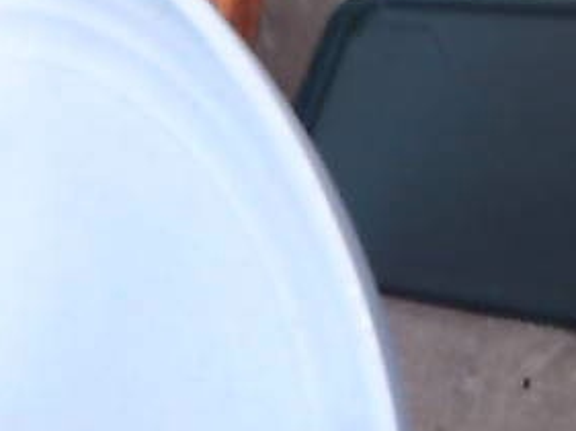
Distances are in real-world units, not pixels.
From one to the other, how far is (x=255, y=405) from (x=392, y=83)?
0.314 metres

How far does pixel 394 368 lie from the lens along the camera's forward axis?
0.403 feet

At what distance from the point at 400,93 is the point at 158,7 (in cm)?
30.4

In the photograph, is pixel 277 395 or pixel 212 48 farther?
pixel 277 395

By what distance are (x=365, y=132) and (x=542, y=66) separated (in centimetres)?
8.8

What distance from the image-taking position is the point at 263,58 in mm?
509

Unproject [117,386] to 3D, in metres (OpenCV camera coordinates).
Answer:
(-0.033, 0.034, 0.185)

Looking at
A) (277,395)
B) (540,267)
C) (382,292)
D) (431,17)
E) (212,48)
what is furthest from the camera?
(431,17)

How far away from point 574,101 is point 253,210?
0.285m

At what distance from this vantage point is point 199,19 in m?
0.135

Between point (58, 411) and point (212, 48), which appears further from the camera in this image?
point (58, 411)

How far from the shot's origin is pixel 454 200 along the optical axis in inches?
16.09

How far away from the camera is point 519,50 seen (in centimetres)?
43.6

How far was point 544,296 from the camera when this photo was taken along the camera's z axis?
0.366 m

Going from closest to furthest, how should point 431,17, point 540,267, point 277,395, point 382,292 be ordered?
point 277,395 → point 540,267 → point 382,292 → point 431,17

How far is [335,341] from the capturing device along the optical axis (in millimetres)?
151

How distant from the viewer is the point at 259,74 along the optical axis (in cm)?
13.0

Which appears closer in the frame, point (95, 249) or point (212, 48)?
point (212, 48)

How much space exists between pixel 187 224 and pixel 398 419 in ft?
0.224

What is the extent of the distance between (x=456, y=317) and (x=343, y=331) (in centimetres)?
24.5

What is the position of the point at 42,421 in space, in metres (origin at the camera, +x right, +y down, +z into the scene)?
(-0.051, 0.043, 0.197)

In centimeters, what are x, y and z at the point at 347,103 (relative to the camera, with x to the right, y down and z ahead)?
(3.0, -5.5, 46.4)

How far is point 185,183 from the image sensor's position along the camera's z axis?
17.2 centimetres
